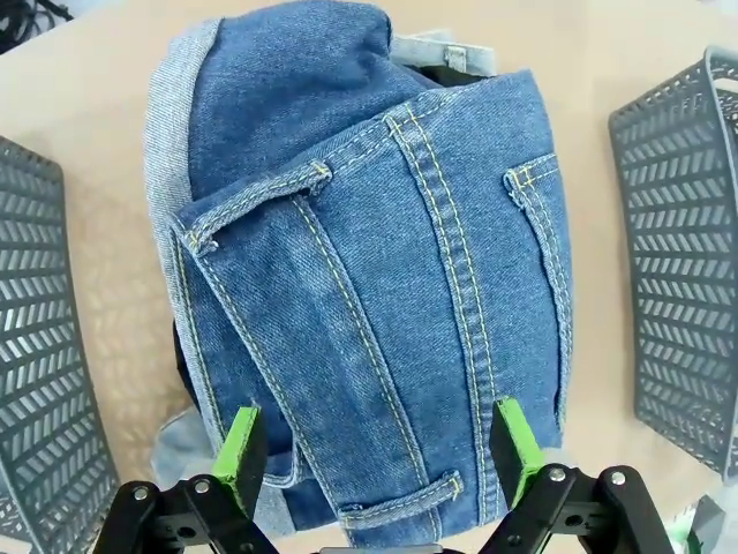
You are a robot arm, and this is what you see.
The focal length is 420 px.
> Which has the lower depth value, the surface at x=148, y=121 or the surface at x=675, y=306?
the surface at x=148, y=121
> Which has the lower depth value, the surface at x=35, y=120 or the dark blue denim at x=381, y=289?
the dark blue denim at x=381, y=289
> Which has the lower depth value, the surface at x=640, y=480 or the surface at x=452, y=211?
the surface at x=640, y=480
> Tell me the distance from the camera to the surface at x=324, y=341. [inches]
roughly 6.0 inches
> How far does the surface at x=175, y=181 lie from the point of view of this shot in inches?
roughly 5.9 inches
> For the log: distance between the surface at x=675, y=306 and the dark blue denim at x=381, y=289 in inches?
roughly 9.5 inches
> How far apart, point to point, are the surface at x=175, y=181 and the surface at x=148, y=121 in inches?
roughly 1.1 inches
